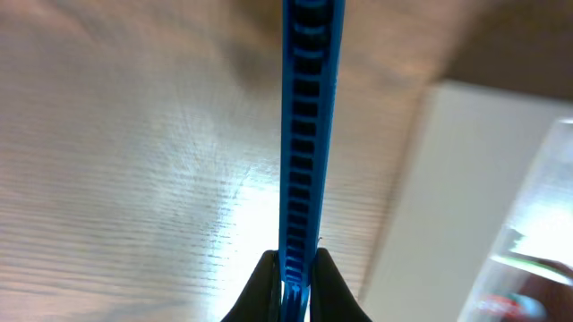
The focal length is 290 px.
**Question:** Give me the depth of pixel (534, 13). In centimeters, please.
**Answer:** 17.4 cm.

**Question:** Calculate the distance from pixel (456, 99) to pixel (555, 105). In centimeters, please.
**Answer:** I'd say 7.9 cm.

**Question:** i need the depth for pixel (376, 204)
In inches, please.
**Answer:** I'd estimate 8.3 in.

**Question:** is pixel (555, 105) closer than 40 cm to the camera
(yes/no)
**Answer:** Yes

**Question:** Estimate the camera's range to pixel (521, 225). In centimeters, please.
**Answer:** It's roughly 23.6 cm from the lens.

